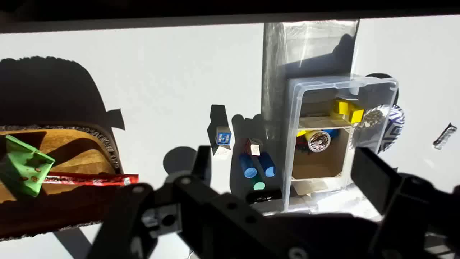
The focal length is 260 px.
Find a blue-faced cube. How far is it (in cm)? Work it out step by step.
Position in the image: (222, 130)
Edges: (223, 144), (224, 126)
Size in the image = sqrt((224 - 223)^2 + (144 - 126)^2) = 18 px
Actual size ≈ 4.0 cm
Depth = focal length * actual size / size in the image = 260 * 4.0 / 18 = 57.8 cm
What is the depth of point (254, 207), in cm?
63.9
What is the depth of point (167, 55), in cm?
48.9
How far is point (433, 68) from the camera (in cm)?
62.4
